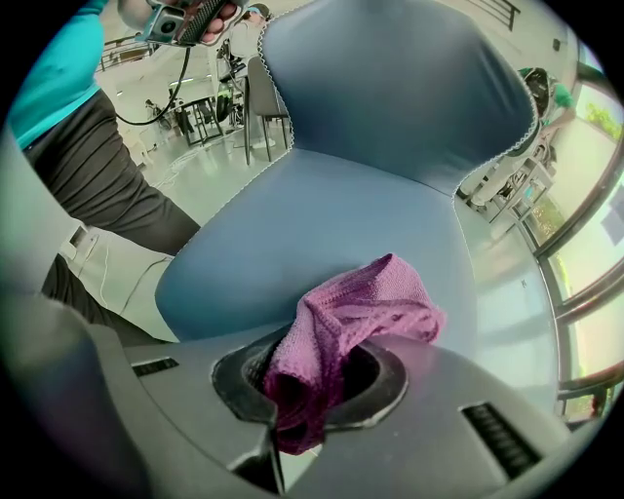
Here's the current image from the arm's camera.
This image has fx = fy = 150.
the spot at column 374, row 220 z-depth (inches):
7.3
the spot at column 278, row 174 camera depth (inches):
9.5
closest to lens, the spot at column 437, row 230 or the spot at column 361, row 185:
spot at column 437, row 230
